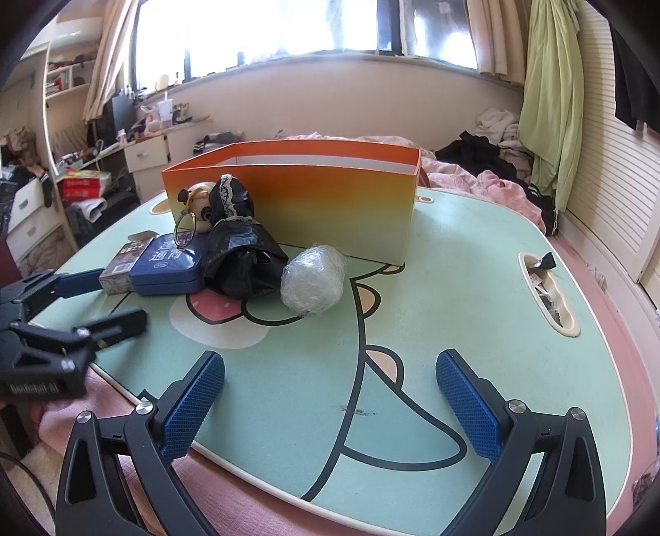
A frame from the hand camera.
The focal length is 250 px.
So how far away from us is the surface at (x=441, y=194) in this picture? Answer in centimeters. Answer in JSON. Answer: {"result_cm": 32.2}
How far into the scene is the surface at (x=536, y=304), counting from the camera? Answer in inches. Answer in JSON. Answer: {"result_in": 5.8}
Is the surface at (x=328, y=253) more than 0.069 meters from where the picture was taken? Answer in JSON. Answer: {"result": true}
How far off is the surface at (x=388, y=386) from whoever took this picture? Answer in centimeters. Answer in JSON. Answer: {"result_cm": 11.0}
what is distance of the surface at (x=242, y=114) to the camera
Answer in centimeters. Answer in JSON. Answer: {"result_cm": 118.2}
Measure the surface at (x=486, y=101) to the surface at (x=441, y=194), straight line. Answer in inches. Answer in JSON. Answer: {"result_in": 45.9}
